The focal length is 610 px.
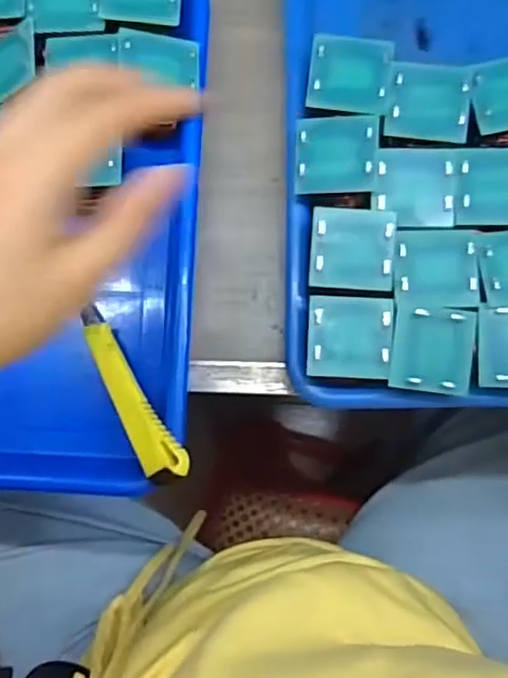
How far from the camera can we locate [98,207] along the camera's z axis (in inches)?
8.65

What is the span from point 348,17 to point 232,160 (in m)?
0.130

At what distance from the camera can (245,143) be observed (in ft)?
1.326

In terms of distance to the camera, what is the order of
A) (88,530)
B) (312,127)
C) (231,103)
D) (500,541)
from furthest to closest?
(88,530)
(500,541)
(231,103)
(312,127)

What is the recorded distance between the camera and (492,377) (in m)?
0.336

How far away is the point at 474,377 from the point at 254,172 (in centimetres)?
18.6

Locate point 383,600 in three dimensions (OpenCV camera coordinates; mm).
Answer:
(73, 146, 339)

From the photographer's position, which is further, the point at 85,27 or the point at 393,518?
the point at 393,518

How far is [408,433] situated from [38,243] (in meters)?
0.534

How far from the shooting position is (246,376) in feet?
1.267

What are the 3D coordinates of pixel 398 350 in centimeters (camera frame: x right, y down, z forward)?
(7.9, 0.7, 33.6)

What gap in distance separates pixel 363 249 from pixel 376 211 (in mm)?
23

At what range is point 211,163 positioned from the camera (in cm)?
39.7

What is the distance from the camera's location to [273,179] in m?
0.398

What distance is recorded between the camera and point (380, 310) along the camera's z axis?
341mm

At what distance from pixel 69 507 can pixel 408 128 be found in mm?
427

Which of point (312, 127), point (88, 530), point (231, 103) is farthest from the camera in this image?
point (88, 530)

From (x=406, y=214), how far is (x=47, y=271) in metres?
0.213

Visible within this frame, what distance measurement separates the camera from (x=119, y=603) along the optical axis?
0.445m

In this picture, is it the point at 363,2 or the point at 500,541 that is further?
the point at 500,541

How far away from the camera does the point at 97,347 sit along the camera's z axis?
37.0 cm

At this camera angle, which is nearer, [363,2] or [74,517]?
[363,2]

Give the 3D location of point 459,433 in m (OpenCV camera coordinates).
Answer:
(0.182, 0.083, 0.540)
